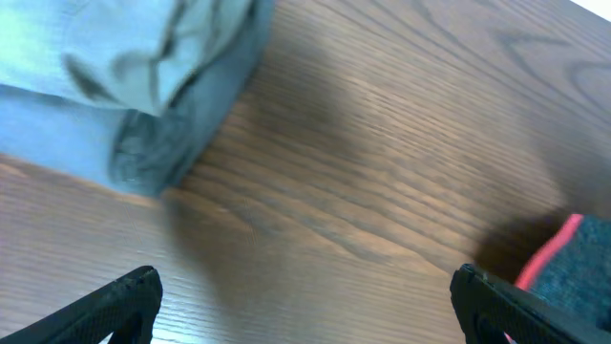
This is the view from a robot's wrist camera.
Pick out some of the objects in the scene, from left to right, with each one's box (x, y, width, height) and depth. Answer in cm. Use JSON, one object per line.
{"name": "light blue cloth", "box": [0, 0, 274, 196], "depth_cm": 16.8}
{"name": "dark teal cloth", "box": [529, 216, 82, 115], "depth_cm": 23.8}

